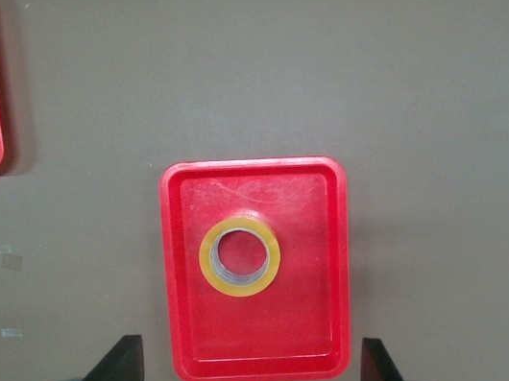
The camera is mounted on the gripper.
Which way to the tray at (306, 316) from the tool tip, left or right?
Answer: Right
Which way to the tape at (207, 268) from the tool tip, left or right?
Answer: Left
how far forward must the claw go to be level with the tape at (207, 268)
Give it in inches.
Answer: 13.7in
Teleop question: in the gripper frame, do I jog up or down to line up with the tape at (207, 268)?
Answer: Down
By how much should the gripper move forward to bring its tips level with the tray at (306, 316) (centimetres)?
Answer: 39.7cm
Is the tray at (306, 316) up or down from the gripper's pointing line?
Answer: Down
